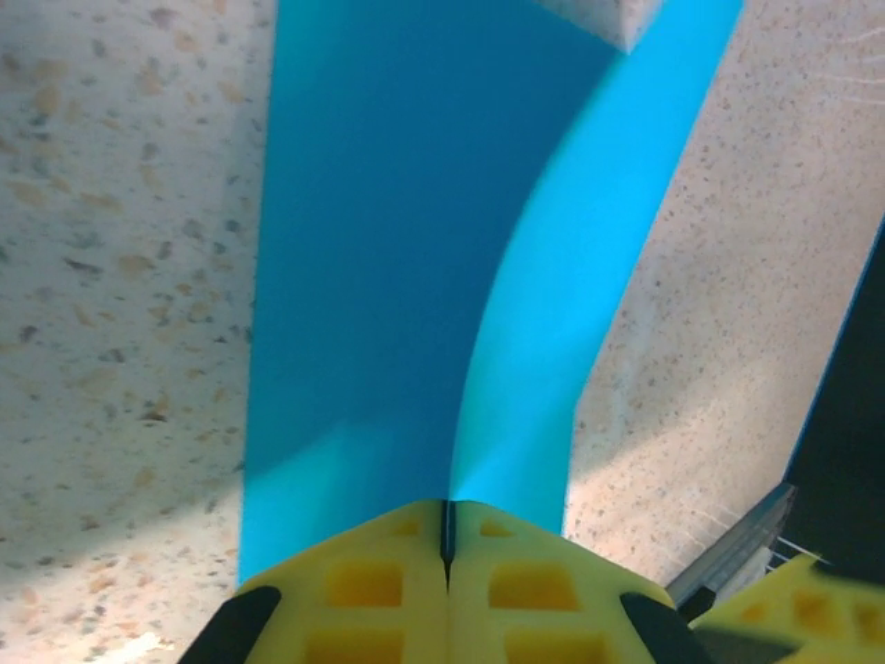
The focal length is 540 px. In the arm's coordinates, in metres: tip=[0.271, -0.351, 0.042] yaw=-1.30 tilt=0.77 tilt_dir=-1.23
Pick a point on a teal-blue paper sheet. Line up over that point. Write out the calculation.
Teal-blue paper sheet: pixel (472, 158)
Going straight down, the gripper lands at: (353, 454)
Offset right in the image ≈ 0.034 m
Offset up in the image ≈ 0.056 m
Image right, in the arm's axes = (cos(yaw), sin(yaw)) = (cos(-1.30), sin(-1.30)) = (0.267, -0.964)
Image up, in the arm's axes = (-sin(yaw), cos(yaw)) = (0.964, 0.267)
Move = offset right × image right + offset up × image up = 0.034 × (0.267, -0.964) + 0.056 × (0.964, 0.267) = (0.063, -0.018) m
Goal = tip + move = (0.271, -0.351) + (0.063, -0.018) = (0.334, -0.369) m
Length of the move = √(0.063² + (-0.018)²) = 0.066 m
Lined up before moving (within 0.02 m)? 0.066 ≥ 0.02, so no
